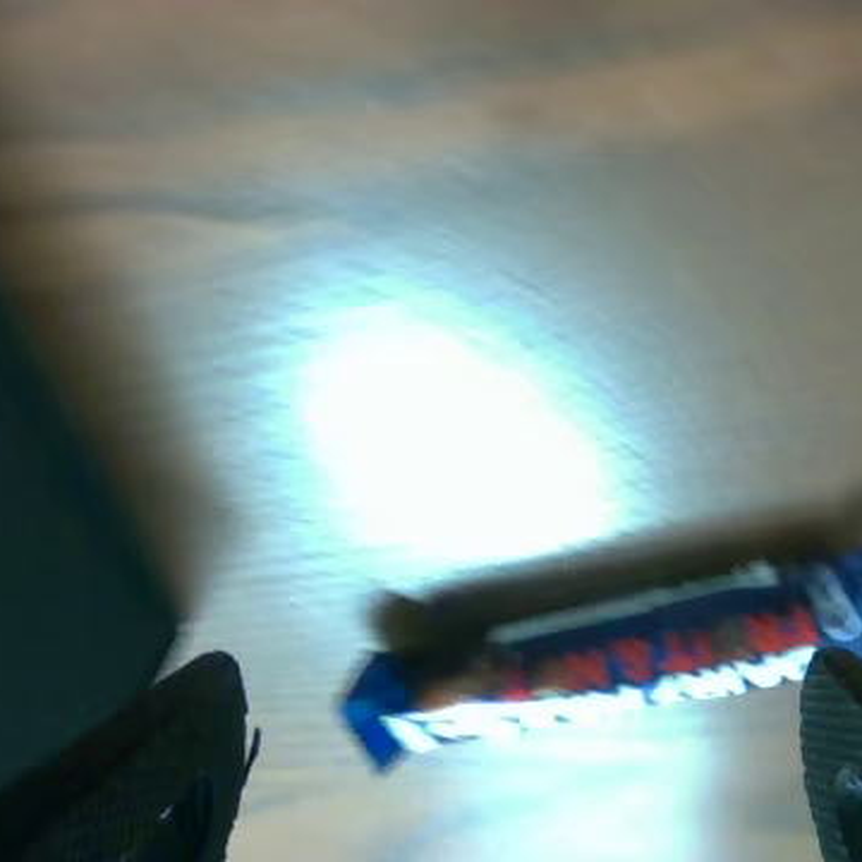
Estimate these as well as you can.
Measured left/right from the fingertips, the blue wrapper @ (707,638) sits 45mm to the right.
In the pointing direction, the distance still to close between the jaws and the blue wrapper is 73mm.
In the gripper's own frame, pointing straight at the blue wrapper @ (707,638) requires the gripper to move down.
